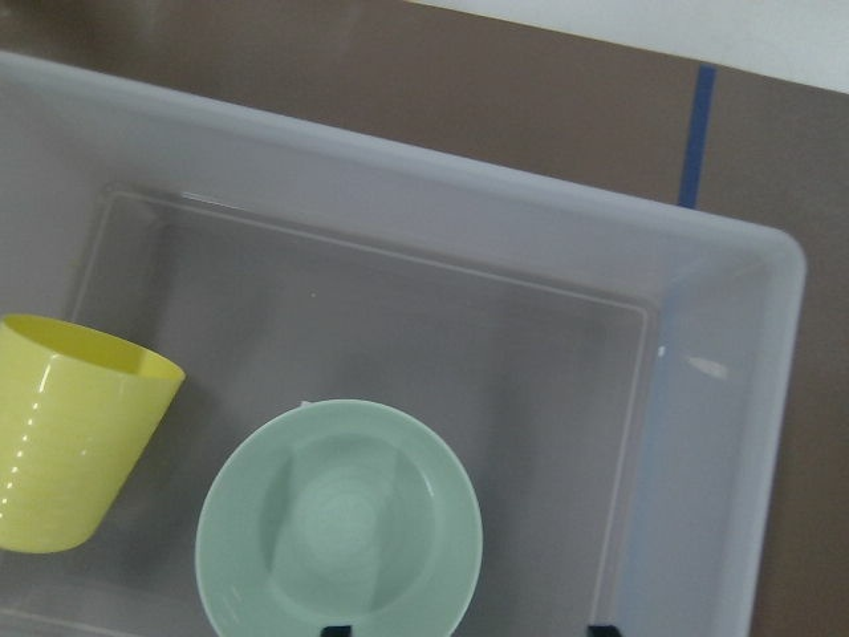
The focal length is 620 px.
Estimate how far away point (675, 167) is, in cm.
33.8
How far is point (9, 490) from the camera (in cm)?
23.5
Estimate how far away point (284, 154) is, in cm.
24.8
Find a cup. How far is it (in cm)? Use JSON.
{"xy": [86, 394], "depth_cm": 23.9}
